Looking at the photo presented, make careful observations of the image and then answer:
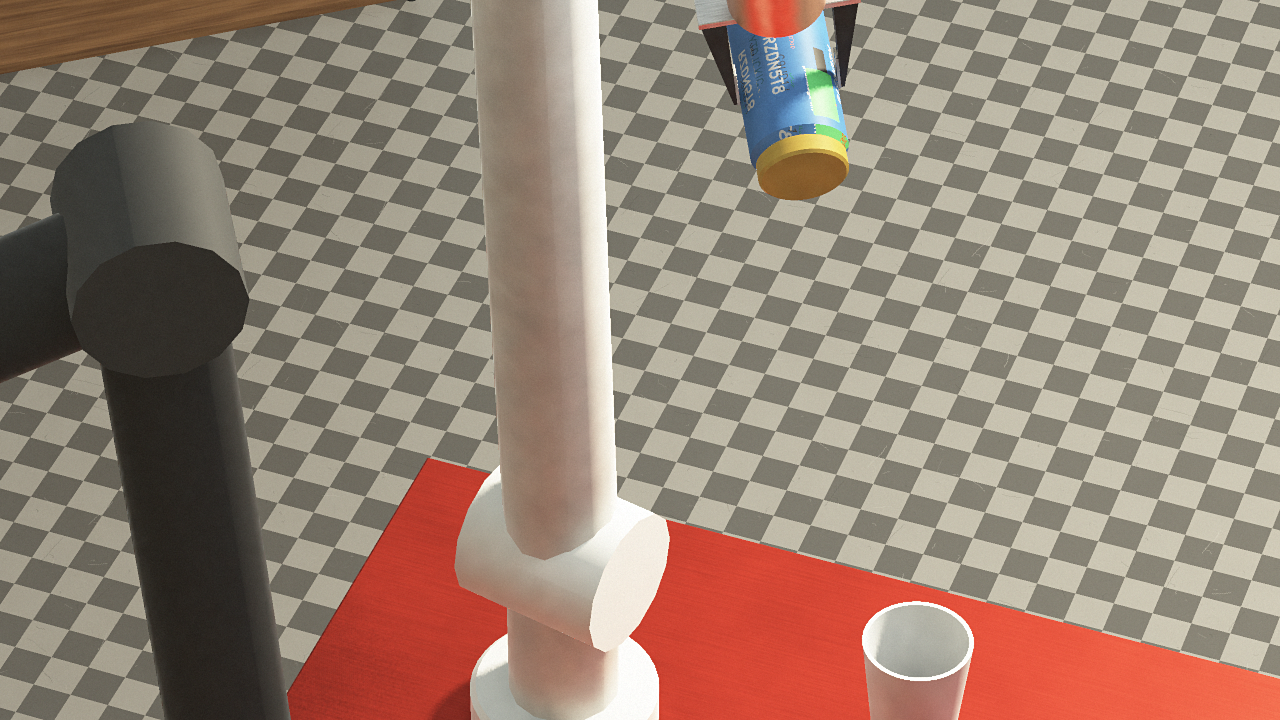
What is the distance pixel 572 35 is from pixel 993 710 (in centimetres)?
69.3

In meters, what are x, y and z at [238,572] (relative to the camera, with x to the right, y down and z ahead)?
(-0.220, 0.117, 2.620)

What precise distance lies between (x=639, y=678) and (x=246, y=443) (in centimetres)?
71.4

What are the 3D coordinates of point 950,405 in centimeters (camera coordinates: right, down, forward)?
(29.5, 4.3, 453.8)

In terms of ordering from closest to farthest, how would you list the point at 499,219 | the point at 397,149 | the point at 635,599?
1. the point at 499,219
2. the point at 635,599
3. the point at 397,149

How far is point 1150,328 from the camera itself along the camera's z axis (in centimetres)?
462.0

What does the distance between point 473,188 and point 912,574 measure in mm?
690

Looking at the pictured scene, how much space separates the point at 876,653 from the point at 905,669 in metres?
0.035

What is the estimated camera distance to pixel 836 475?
4466 mm

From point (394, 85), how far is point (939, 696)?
1861 mm

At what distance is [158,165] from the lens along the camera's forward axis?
8.117ft

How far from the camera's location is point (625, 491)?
175.20 inches

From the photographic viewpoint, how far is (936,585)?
4.357m

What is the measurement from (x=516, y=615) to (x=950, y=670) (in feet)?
0.977

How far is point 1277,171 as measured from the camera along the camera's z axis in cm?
479.7

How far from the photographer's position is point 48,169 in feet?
15.748

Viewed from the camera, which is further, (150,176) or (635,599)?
(635,599)

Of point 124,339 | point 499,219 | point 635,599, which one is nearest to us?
point 124,339

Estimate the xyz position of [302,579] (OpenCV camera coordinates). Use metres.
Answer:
(-0.309, 0.201, 4.363)

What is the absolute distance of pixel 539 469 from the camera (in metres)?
3.059

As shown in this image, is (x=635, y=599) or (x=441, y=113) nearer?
(x=635, y=599)

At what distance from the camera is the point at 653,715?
3239 mm
